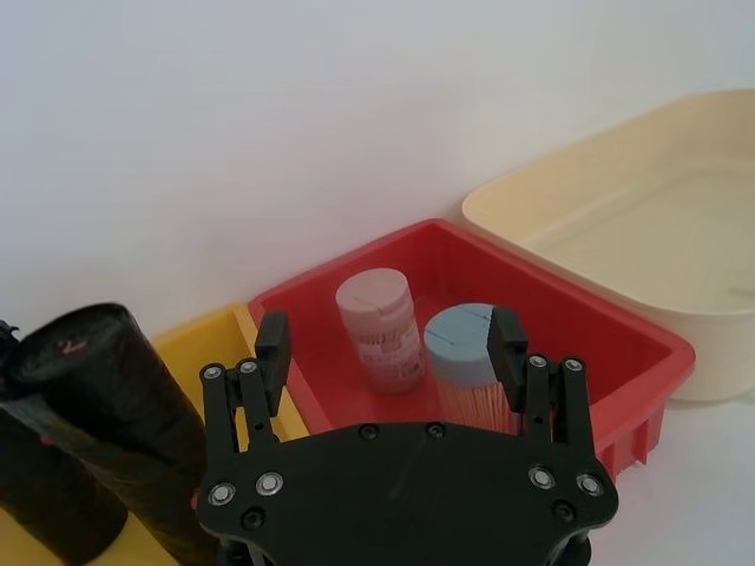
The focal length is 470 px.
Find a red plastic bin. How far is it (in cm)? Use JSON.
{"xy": [643, 355], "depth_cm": 24.7}
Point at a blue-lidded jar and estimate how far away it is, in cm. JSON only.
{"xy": [463, 342], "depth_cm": 24.7}
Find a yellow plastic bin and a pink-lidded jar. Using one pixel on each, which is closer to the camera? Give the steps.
Yellow plastic bin: pixel (215, 336), depth: about 35.6 cm
Pink-lidded jar: pixel (375, 320), depth: about 29.8 cm
Comparison: 29.8 < 35.6
Answer: pink-lidded jar
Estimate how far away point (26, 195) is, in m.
0.283
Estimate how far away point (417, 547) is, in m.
0.092
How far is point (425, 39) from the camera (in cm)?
36.7
